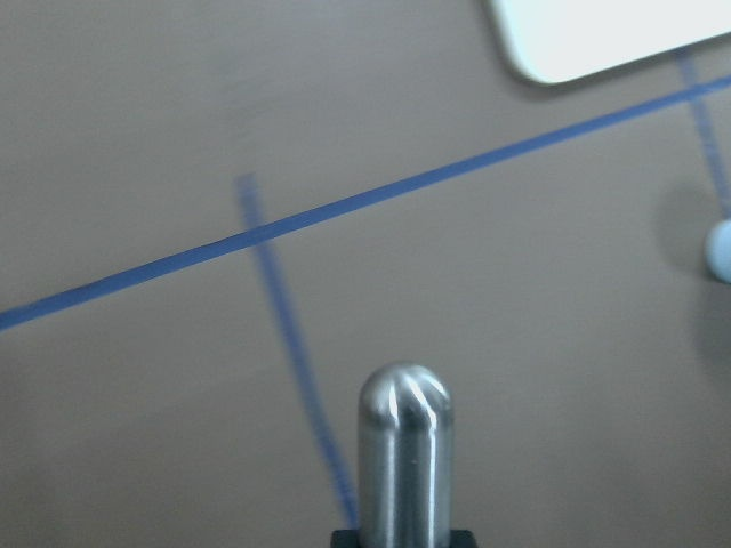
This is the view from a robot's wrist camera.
I need to know which of the spot at (103, 361) and the spot at (467, 164) is farther from the camera.
the spot at (467, 164)
I need to know which of the spot at (553, 226) and the spot at (229, 70) is farther from the camera.
the spot at (553, 226)
I need to know which of the spot at (72, 323) and the spot at (347, 174) is farther from the camera.
the spot at (347, 174)
Please report the distance between the lens and the spot at (531, 276).
41.3 cm
Judging from the image, how far is the spot at (553, 226) from the spot at (347, 174)?
17.2 cm
